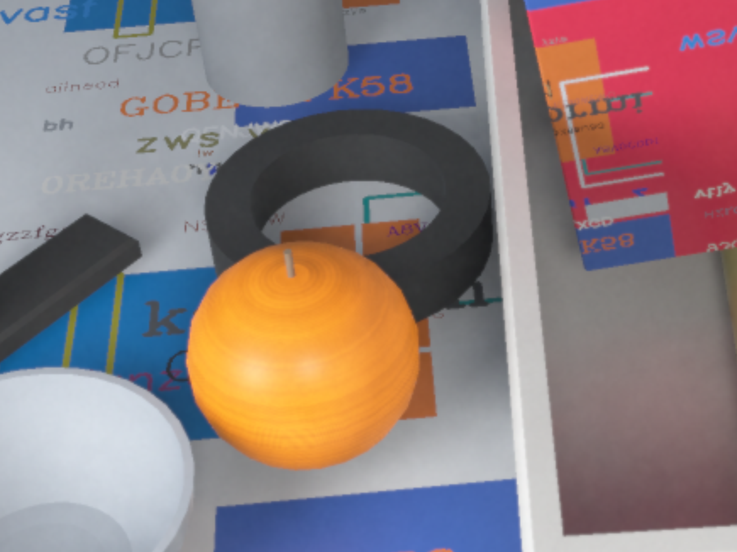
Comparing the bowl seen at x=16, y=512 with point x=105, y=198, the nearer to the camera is the bowl seen at x=16, y=512.
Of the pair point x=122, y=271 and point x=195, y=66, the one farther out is point x=195, y=66.
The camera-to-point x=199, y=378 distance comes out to 536 millimeters.
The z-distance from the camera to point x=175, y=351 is 613 millimeters.
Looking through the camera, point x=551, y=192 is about 659 millimeters away.
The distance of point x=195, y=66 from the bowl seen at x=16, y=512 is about 266 millimeters.
